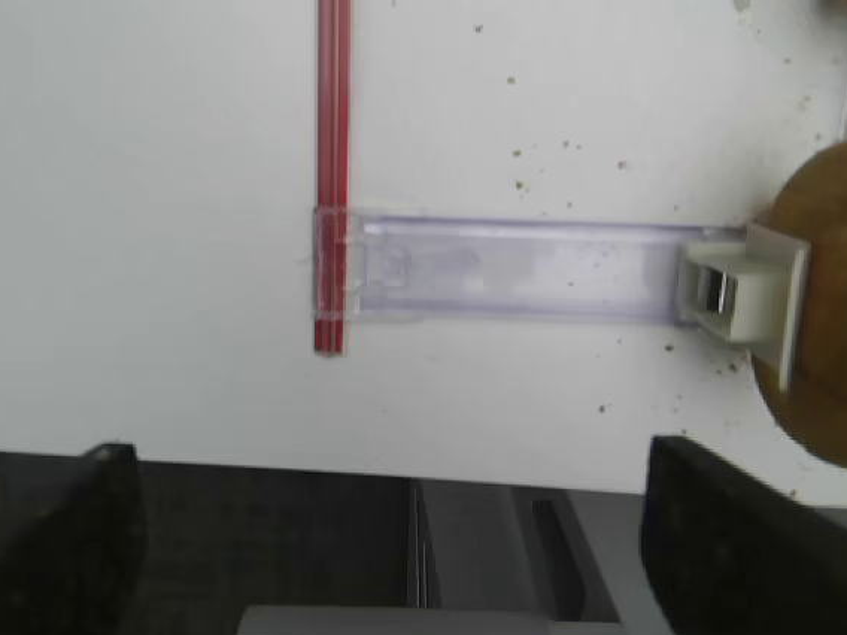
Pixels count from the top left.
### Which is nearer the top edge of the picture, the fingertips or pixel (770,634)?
The fingertips.

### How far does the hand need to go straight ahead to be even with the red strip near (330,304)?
Approximately 13.9 cm.

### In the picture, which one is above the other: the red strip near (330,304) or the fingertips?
The red strip near (330,304).

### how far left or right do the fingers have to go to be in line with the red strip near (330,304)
Left by 2.0 cm.

